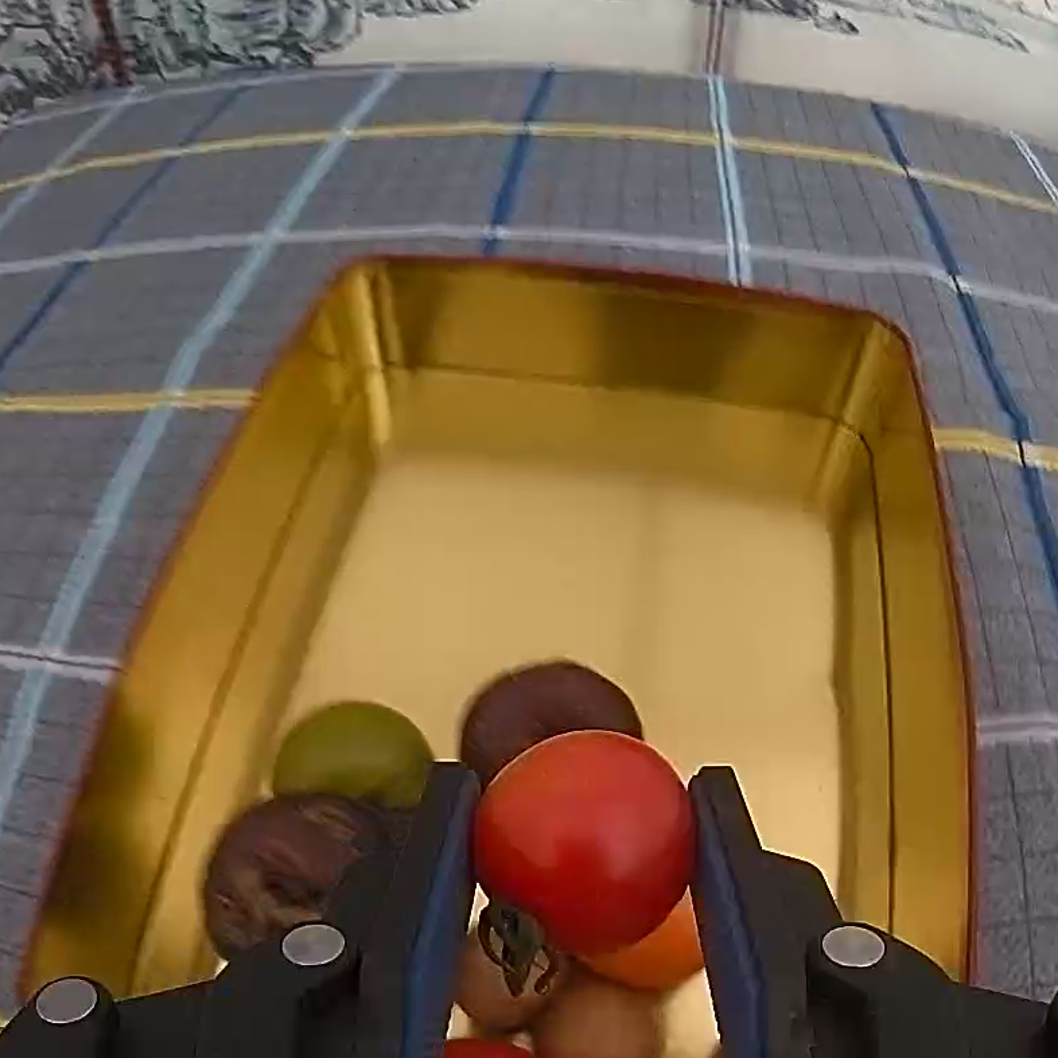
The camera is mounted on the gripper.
Prompt: how far between the orange fruit located at (x=668, y=957) and the round red tomato-like fruit located at (x=586, y=824)
(Unit: centimeters) Number only.
Response: 7.2

Prompt: Please work out how wide the round red tomato-like fruit located at (x=586, y=824) is. (Unit: centimeters) Number only.
Response: 2.8

Prompt: Now determine: the orange fruit located at (x=668, y=957) or the round red tomato-like fruit located at (x=586, y=824), which is farther from the camera?
Response: orange fruit

